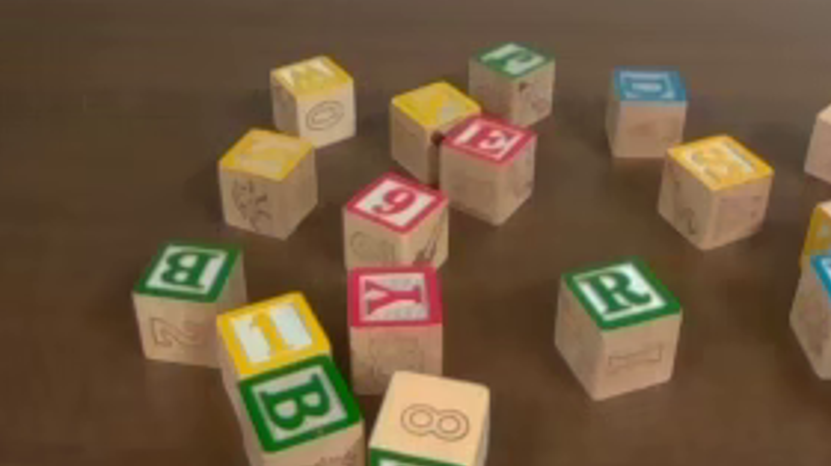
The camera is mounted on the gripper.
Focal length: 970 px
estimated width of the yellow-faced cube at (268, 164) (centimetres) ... 4
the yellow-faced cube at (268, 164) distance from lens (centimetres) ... 39
